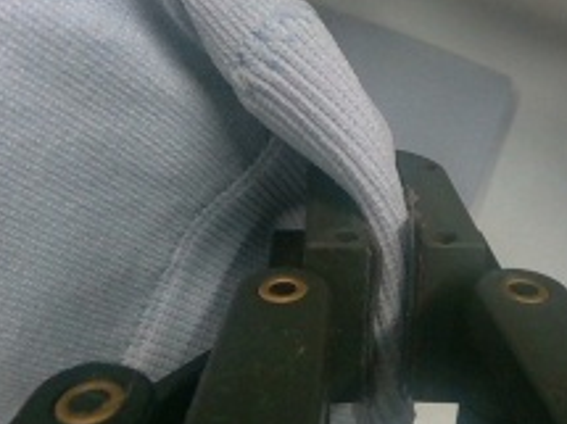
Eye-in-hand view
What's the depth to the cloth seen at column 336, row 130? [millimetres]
93mm
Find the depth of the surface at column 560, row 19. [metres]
0.186m
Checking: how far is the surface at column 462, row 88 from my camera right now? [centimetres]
17.1cm
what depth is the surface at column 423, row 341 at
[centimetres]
8.3cm
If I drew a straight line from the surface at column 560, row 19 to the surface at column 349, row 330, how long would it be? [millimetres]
157mm
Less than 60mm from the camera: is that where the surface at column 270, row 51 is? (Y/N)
N
